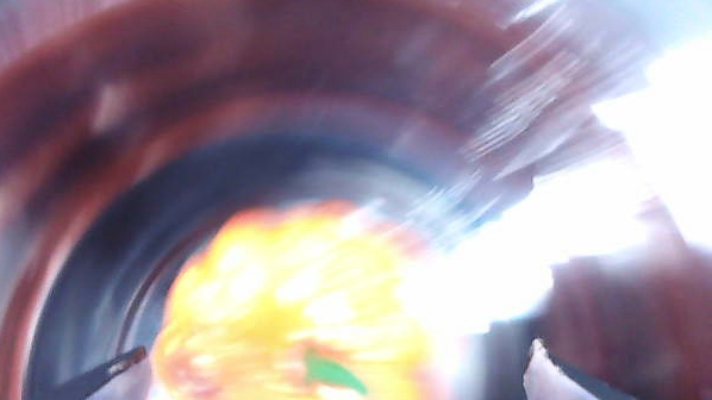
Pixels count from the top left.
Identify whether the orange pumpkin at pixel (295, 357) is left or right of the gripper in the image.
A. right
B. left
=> B
